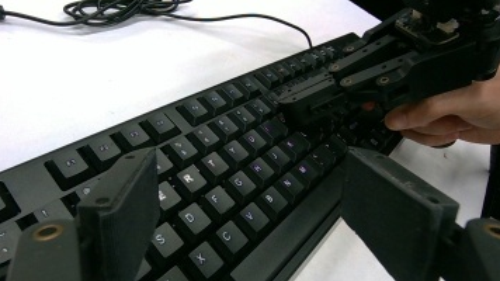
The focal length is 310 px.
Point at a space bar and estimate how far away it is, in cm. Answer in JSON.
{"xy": [252, 276], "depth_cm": 15.0}
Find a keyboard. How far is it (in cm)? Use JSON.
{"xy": [252, 170], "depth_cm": 19.0}
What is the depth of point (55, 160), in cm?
15.1
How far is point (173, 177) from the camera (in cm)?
17.0
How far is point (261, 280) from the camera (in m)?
0.150
